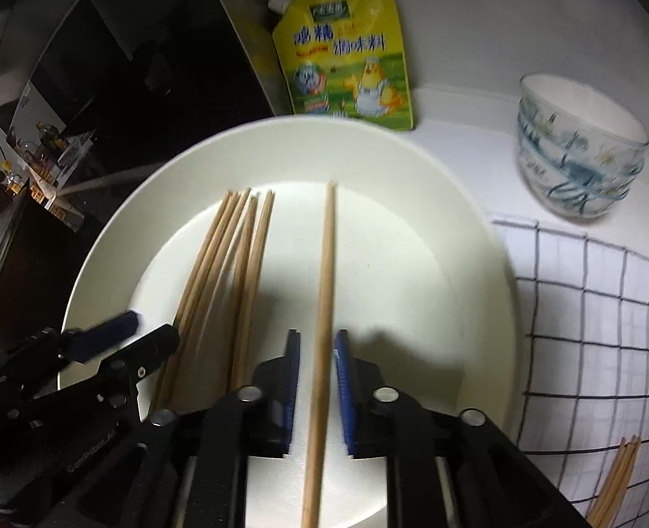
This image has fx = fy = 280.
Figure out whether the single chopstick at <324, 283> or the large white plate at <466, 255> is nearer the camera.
It's the large white plate.
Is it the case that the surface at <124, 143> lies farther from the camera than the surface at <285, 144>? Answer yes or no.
yes
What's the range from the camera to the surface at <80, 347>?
Depth: 11.0 centimeters.
